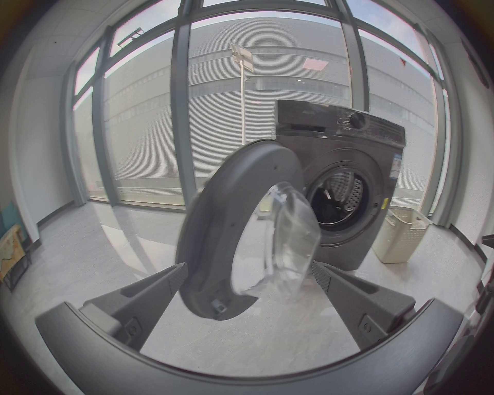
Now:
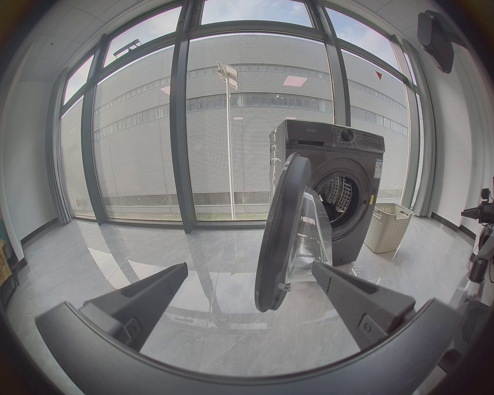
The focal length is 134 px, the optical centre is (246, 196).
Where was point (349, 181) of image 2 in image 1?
[359, 177]
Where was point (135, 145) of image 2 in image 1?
[146, 131]
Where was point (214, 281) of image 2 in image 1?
hidden
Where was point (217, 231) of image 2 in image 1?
hidden
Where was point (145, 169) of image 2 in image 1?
[155, 154]
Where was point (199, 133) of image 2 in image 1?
[205, 118]
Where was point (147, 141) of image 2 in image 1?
[156, 127]
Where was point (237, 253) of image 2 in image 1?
hidden
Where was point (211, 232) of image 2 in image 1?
hidden
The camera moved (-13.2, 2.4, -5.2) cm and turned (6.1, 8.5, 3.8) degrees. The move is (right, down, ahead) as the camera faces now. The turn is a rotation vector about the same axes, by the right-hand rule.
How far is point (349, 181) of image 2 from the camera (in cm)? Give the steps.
Match in image 1: (359, 177)
Lens distortion: too large to triangulate
Depth by eye ≈ 59.9 cm
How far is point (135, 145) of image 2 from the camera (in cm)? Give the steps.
Match in image 1: (146, 131)
Lens distortion: too large to triangulate
Depth by eye ≈ 106.0 cm
